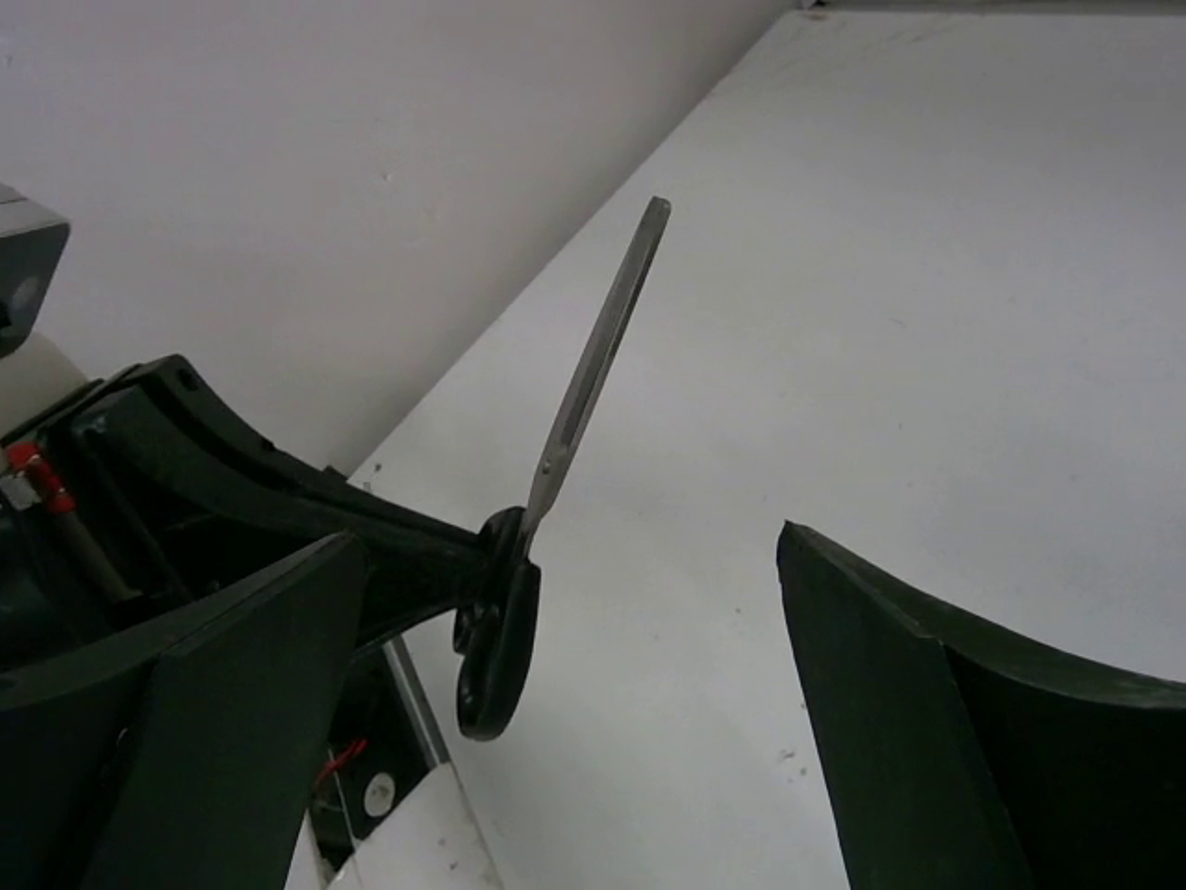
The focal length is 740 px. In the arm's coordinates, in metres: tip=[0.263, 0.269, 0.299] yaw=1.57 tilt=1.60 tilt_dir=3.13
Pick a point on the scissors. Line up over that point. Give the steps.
Scissors: at (492, 629)
Where the gripper would land: (930, 840)
Gap right in the picture ~ -0.050 m
Gap up in the picture ~ 0.011 m
Picture right, in the arm's axes = (cos(yaw), sin(yaw)) = (cos(1.57), sin(1.57)) = (0.001, 1.000)
Picture up, in the arm's axes = (-sin(yaw), cos(yaw)) = (-1.000, 0.001)
Move = gap right * picture right + gap up * picture up = -0.050 * (0.001, 1.000) + 0.011 * (-1.000, 0.001) = (-0.011, -0.050) m
Goal = tip + move = (0.263, 0.269) + (-0.011, -0.050) = (0.252, 0.219) m
Length of the move = sqrt((-0.011)**2 + (-0.050)**2) = 0.051 m
Lined up before the move (within 0.02 m)? 0.051 >= 0.02, so no
